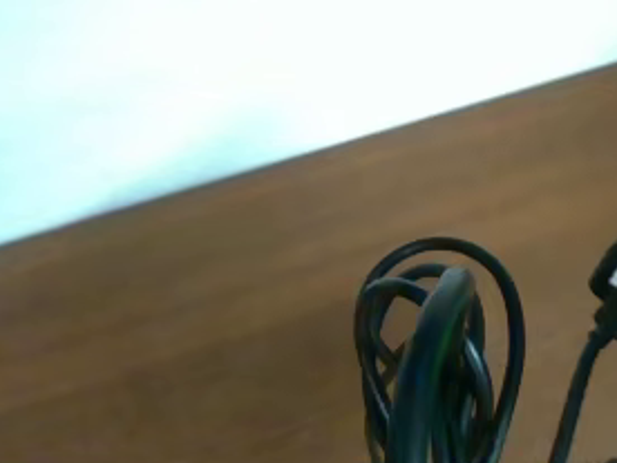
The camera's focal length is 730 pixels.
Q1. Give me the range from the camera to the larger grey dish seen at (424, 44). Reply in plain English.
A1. I can't see the larger grey dish here.

